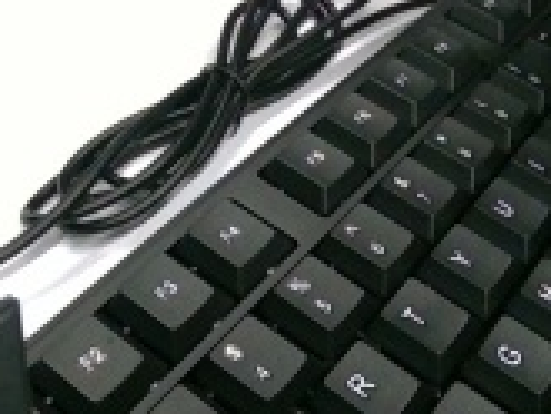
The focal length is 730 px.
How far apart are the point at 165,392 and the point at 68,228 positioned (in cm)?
5.9

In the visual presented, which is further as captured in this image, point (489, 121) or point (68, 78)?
point (68, 78)

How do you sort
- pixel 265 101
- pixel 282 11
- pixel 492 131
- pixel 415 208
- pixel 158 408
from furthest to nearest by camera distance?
pixel 282 11, pixel 265 101, pixel 492 131, pixel 415 208, pixel 158 408

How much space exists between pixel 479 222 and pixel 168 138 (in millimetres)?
84

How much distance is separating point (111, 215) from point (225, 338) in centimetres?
5.3

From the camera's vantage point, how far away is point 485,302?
14.4cm

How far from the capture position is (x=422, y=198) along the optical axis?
16.0cm

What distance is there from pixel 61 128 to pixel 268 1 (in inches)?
2.95

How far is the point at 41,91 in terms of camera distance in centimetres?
20.9

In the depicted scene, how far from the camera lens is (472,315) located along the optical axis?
14.5 cm

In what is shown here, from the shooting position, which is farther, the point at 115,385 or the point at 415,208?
the point at 415,208

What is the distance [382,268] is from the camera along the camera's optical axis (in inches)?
5.76

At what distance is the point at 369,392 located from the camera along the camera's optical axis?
0.128m

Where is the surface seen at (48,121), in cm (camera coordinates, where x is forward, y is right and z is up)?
(20.1, -6.1, 2.2)

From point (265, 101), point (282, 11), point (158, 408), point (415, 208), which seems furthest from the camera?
point (282, 11)

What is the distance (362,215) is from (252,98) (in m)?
0.064

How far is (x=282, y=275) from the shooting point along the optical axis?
0.480ft

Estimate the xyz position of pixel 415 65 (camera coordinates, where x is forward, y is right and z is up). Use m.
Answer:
(0.196, 0.037, 0.037)

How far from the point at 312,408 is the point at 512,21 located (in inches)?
5.40

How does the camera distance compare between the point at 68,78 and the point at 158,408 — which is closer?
the point at 158,408

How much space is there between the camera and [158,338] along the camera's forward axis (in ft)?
0.441

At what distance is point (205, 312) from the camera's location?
13.8 centimetres

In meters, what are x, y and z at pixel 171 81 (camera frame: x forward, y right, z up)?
(0.216, -0.030, 0.036)
